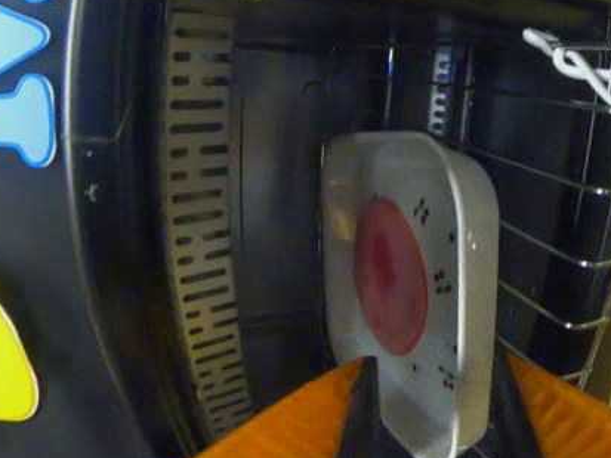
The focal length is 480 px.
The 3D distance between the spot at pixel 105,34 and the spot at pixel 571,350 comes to 0.181 m.
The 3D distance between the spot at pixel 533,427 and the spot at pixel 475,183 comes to 0.077 m.
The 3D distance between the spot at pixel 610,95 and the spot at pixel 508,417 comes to 0.099 m.
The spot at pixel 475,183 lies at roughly 0.124 m from the camera.
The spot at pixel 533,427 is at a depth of 0.097 m.
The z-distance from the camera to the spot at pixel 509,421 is 0.103 m.
